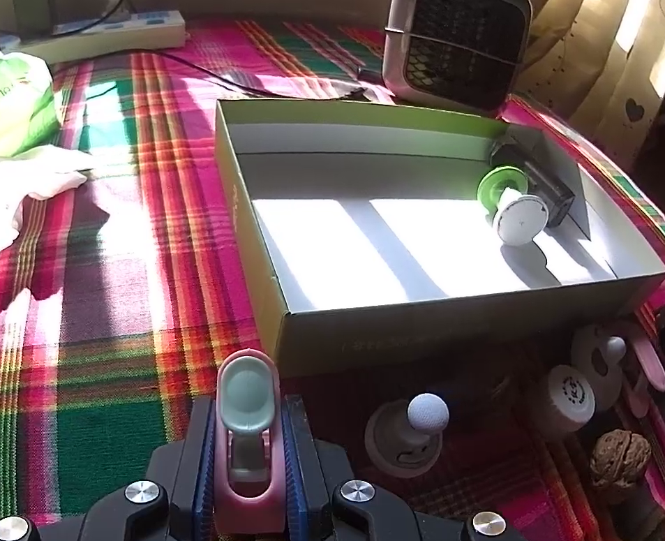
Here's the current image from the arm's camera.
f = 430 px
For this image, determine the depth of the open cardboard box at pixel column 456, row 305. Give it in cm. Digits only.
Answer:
13.8
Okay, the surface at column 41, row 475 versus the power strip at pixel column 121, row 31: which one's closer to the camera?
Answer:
surface at column 41, row 475
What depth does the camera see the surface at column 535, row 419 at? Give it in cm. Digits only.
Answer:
15.1
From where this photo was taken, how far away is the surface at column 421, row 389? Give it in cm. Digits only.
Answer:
15.6
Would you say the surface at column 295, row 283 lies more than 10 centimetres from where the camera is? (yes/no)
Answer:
Yes.
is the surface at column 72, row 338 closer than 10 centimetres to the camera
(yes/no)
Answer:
No.
